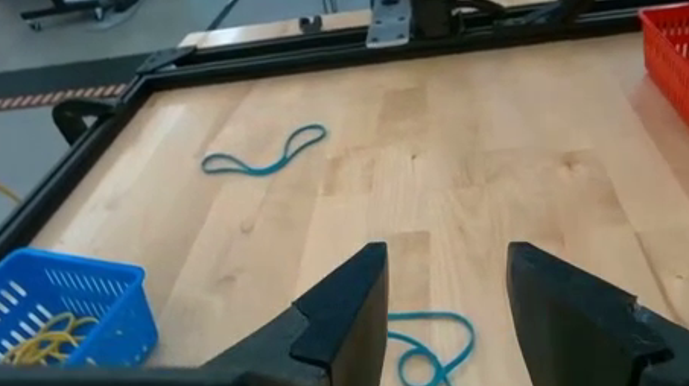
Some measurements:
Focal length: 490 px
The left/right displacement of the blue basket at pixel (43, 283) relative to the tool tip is 25 cm left.
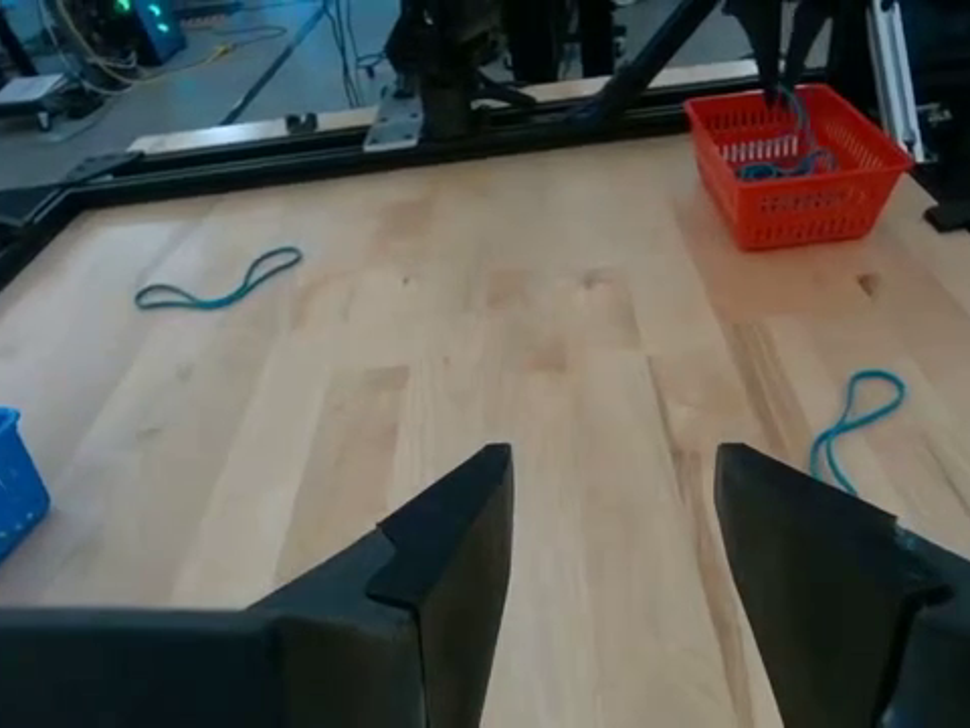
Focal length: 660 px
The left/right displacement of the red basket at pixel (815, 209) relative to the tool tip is 15 cm right.
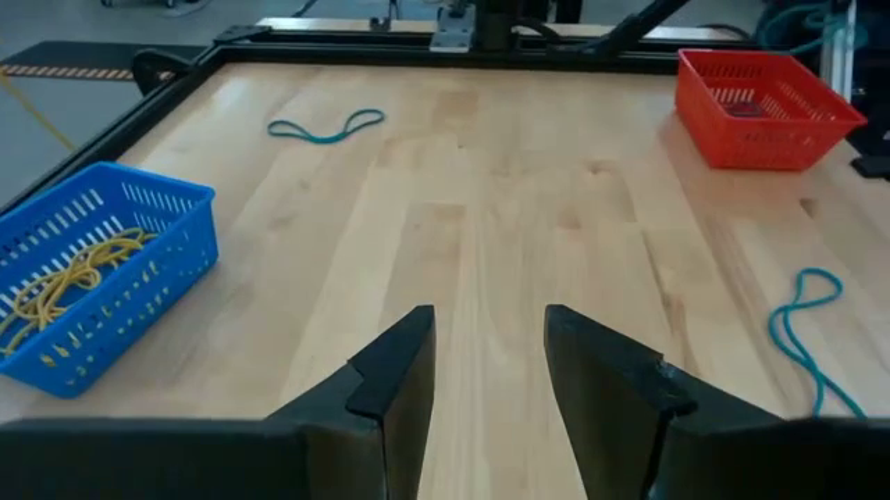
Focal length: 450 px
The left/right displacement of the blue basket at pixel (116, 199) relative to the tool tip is 26 cm left.
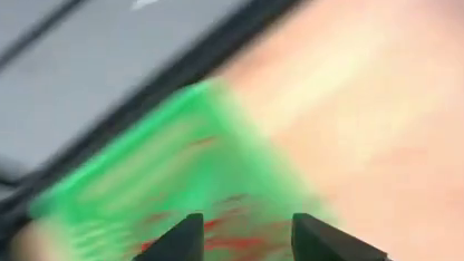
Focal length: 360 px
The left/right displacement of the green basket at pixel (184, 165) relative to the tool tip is 3 cm left.
